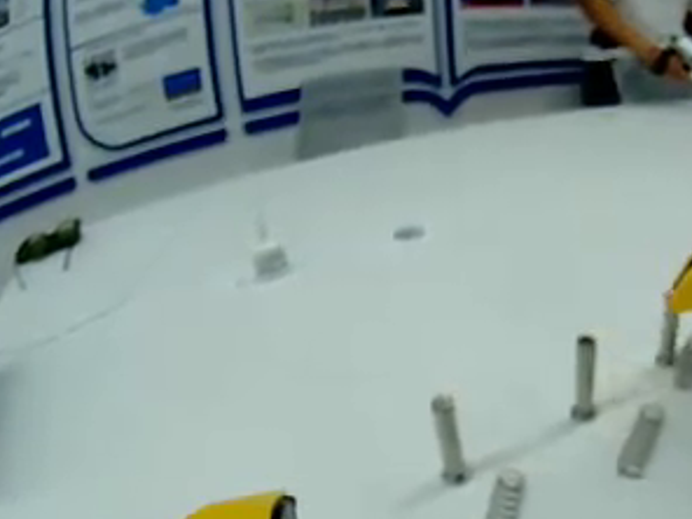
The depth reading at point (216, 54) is 2.0 metres.
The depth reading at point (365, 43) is 2.2 metres.
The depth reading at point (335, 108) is 1.9 metres.
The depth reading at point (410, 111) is 2.4 metres.
